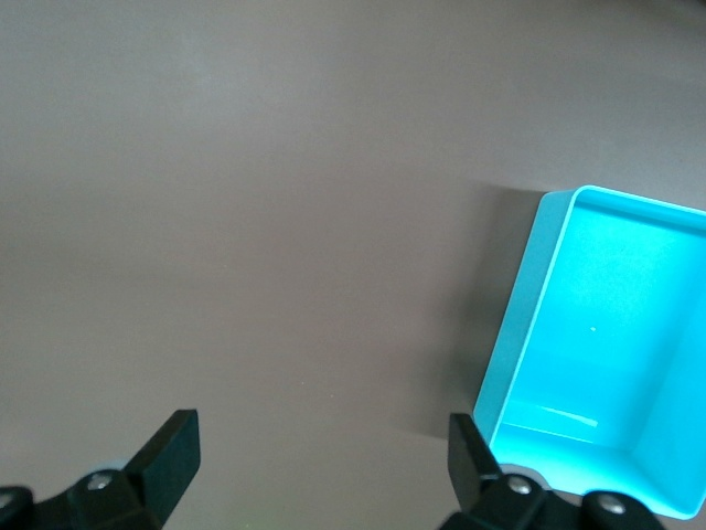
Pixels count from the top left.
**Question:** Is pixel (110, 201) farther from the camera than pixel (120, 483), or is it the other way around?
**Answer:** Given pixel (110, 201) and pixel (120, 483), the farther one from the lens is pixel (110, 201).

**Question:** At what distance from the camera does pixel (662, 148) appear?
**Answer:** The camera's distance to pixel (662, 148) comes out to 19.0 in.

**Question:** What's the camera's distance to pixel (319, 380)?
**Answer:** Pixel (319, 380) has a depth from the camera of 22.0 in.

